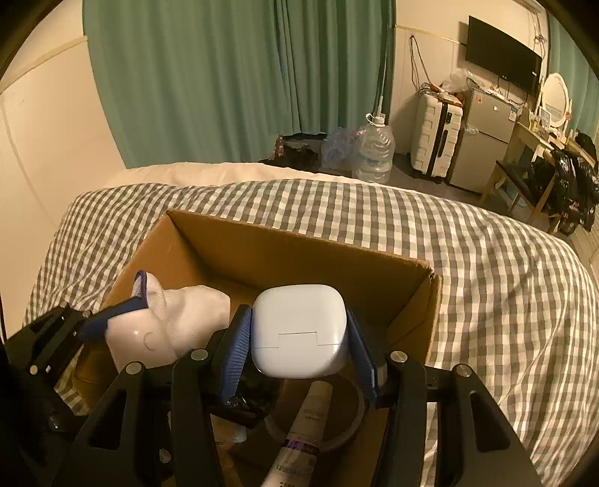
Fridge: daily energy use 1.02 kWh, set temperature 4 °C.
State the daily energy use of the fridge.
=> The fridge uses 1.02 kWh of energy per day.
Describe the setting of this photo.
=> It is an indoor room that looks like a bedroom.
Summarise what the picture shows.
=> A black gripper with blue pads holds a white rounded case above an open cardboard box with a few items in it.
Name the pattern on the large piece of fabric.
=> Grey-and-white checks
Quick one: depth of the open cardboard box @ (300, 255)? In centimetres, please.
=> about 15.7 cm
